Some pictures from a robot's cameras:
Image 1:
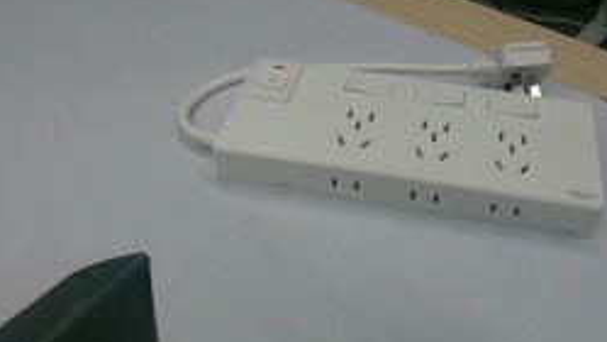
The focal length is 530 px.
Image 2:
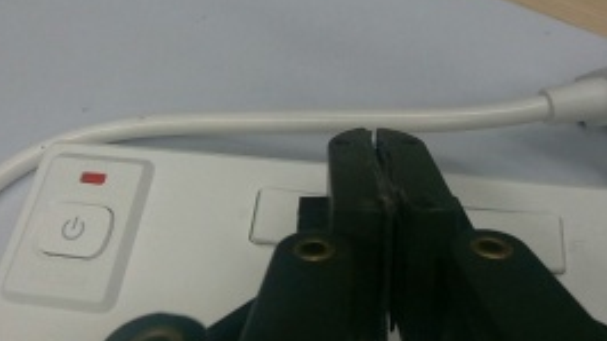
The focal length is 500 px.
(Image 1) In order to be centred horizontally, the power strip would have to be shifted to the left.
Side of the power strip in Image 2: left.
